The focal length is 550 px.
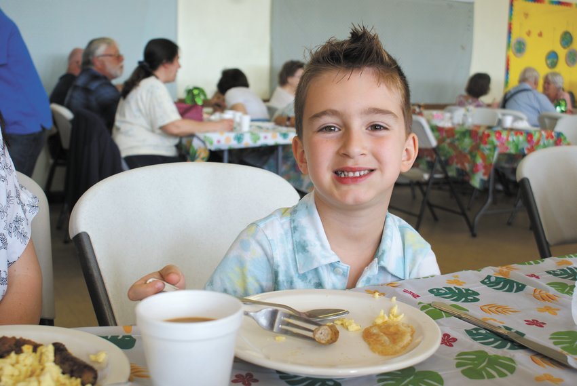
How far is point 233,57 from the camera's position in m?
5.81

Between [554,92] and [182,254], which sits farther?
[554,92]

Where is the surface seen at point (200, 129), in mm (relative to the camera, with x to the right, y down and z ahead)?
(-511, -371, 3215)

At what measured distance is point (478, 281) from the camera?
835 millimetres

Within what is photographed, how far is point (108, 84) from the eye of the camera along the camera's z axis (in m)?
3.72

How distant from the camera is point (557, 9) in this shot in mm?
7918

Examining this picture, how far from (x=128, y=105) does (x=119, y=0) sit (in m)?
2.39

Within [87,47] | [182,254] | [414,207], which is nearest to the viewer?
[182,254]

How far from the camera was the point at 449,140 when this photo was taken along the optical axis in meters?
4.31

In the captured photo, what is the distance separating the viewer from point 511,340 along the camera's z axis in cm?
62

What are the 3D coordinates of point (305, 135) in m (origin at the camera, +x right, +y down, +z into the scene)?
(0.03, -0.11, 1.05)

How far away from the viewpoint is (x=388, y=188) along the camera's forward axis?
101cm

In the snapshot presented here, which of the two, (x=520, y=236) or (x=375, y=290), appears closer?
(x=375, y=290)

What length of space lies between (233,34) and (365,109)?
5091 mm

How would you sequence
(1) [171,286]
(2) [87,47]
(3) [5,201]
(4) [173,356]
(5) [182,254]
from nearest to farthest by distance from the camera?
(4) [173,356], (1) [171,286], (3) [5,201], (5) [182,254], (2) [87,47]

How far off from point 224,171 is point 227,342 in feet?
2.77

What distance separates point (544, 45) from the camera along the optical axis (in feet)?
25.8

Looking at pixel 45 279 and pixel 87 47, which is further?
pixel 87 47

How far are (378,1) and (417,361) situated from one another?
6.59 meters

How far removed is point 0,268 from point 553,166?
4.43 ft

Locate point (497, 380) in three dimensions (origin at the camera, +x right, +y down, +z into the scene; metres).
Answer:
(0.20, 0.18, 0.53)

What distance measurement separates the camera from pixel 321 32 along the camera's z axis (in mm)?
6312

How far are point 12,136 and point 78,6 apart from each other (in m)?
2.67
